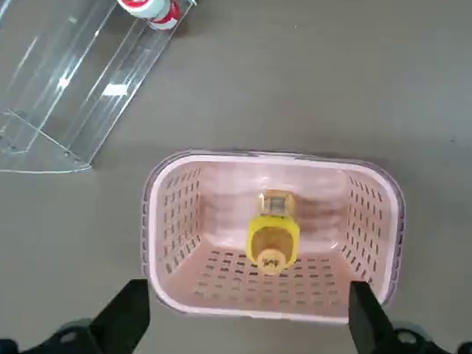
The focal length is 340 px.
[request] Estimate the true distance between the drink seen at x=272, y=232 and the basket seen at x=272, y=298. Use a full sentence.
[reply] The distance separating the drink and the basket is roughly 11.8 centimeters.
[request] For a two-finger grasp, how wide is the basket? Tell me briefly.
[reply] The basket measures 20.2 centimeters across.
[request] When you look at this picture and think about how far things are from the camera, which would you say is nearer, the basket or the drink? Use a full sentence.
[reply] Comparing the basket with the drink, the nearer to the camera is the drink.
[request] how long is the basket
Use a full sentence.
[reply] In the real world, the longest dimension of the basket is about 30.0 centimeters.
